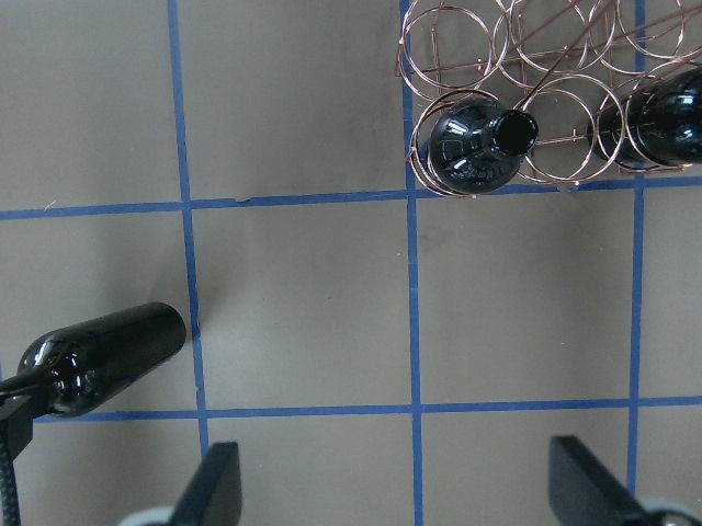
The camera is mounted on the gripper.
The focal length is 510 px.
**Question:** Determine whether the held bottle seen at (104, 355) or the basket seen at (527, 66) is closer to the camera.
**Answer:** the held bottle

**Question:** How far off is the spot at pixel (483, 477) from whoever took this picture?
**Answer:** 22.7 in

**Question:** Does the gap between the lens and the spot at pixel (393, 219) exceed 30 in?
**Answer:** no

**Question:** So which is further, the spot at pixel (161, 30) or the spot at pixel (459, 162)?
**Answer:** the spot at pixel (161, 30)

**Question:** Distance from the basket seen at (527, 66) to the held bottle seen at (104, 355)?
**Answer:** 19.1 in

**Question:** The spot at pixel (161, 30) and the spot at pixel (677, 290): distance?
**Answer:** 24.2 in

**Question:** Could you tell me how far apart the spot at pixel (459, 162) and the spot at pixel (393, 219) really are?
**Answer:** 7.0 in

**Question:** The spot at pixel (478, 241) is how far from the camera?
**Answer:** 21.4 in

